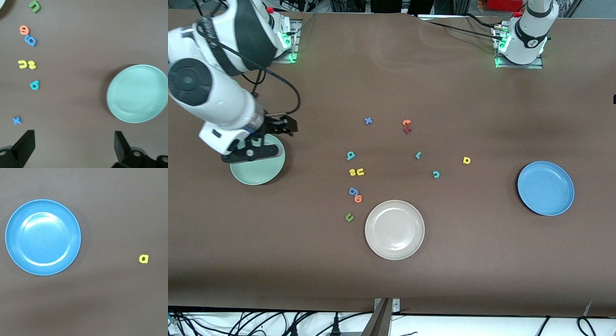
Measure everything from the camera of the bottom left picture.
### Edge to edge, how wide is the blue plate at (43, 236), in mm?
Best guess: 199 mm.

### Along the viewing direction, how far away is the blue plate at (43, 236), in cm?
About 58.5 cm.

